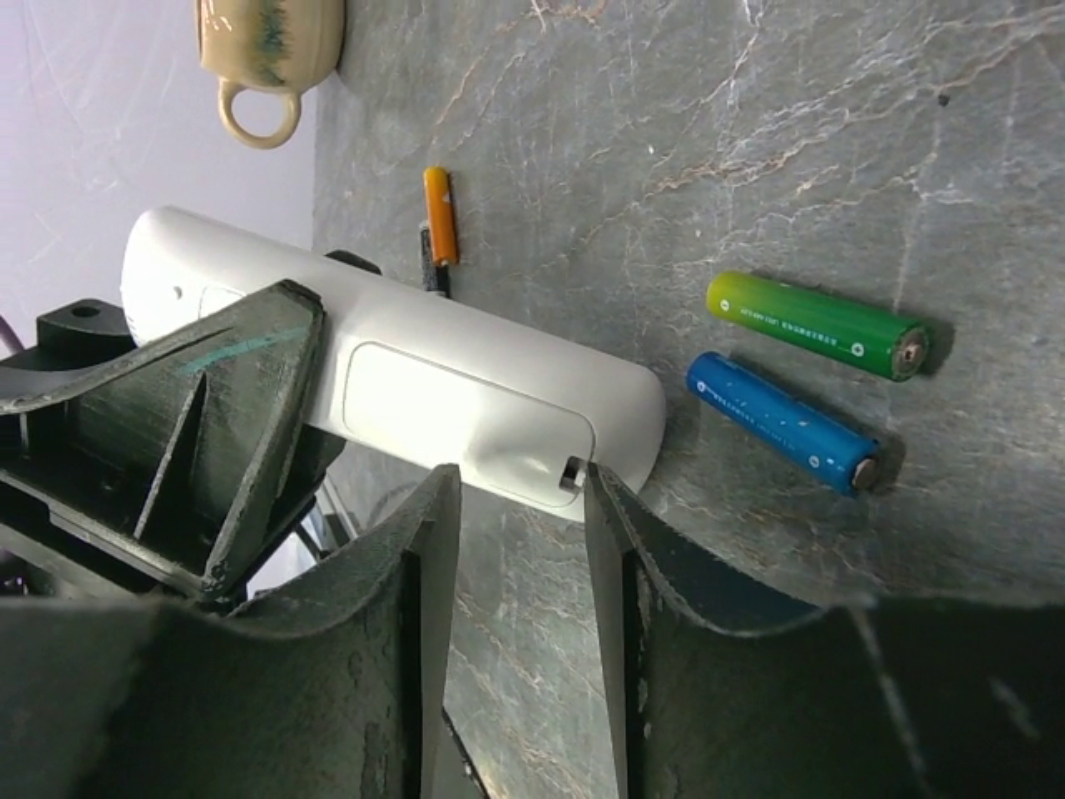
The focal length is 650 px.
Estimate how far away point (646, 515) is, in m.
0.11
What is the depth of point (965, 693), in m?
0.03
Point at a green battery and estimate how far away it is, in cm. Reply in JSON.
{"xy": [856, 333], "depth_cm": 10.5}
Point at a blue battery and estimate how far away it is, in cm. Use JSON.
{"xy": [829, 450], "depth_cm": 11.1}
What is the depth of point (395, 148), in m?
0.35
